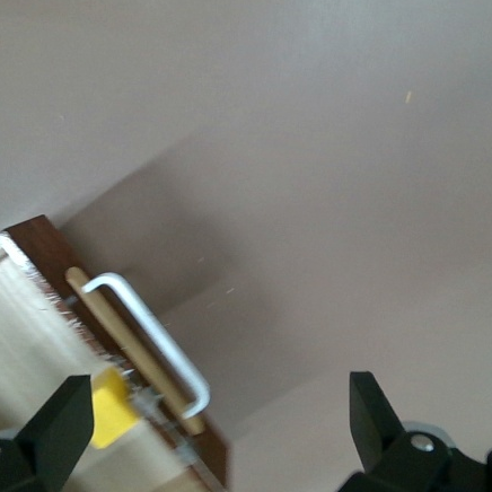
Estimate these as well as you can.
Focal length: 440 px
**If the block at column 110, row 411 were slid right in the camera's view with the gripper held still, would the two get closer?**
Yes.

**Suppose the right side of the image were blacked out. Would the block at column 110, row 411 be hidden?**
No.

